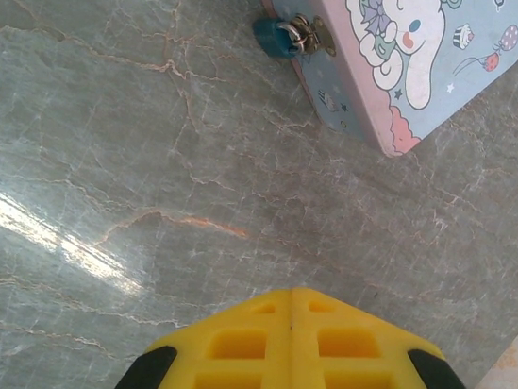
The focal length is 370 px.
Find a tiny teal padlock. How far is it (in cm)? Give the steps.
Position in the image: (273, 33)
Opposite edges: (268, 18), (282, 58)
Span in the image = √((282 − 268)² + (58 − 18)²) = 42 px
True span ≈ 2.5 cm
Depth = focal length × true span / span in the image = 370 × 2.5 / 42 = 22.0 cm
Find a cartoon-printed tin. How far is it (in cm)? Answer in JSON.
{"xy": [421, 19], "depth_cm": 20.0}
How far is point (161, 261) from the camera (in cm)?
25.8
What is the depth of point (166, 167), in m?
0.239
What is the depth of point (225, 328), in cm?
7.1
